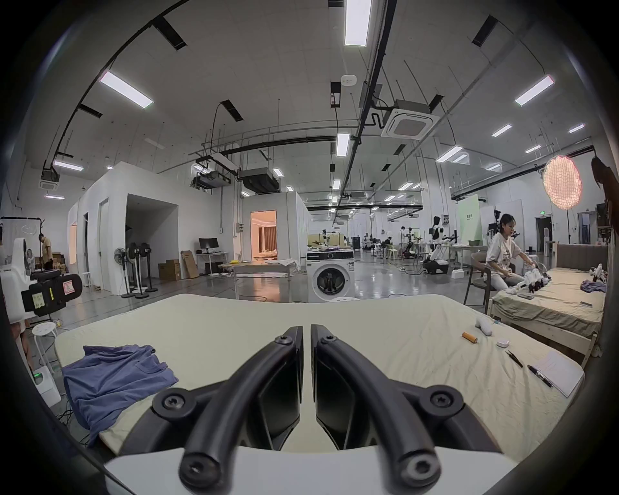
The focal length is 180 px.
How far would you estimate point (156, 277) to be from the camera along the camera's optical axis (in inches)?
185.33

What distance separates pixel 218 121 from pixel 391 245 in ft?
28.434

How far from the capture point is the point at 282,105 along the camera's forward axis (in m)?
4.633

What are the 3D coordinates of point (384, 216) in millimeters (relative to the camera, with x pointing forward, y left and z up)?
(8288, -3594, 1538)

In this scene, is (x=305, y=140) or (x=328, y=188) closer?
(x=305, y=140)

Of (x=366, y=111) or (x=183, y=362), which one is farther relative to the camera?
(x=366, y=111)

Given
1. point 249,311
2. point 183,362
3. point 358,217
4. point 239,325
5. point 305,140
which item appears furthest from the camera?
point 358,217

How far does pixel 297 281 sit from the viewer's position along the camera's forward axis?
4960 mm

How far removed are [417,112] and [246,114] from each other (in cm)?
512.7

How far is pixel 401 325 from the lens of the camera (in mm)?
705

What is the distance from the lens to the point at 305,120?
17.940ft

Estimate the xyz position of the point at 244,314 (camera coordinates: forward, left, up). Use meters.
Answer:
(0.929, 0.360, -0.368)

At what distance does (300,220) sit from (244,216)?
7.872ft

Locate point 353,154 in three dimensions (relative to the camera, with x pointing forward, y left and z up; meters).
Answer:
(5.175, -1.379, 2.920)

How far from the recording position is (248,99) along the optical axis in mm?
4125

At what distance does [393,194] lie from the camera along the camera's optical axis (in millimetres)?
8345

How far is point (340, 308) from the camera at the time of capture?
100.0 centimetres

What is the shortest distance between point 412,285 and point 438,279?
0.846 metres

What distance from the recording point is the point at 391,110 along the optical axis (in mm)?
2537

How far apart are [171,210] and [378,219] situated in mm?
8459

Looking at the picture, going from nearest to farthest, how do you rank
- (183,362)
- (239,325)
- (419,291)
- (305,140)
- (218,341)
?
(183,362) → (218,341) → (239,325) → (419,291) → (305,140)

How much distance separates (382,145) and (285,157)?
15.277 feet
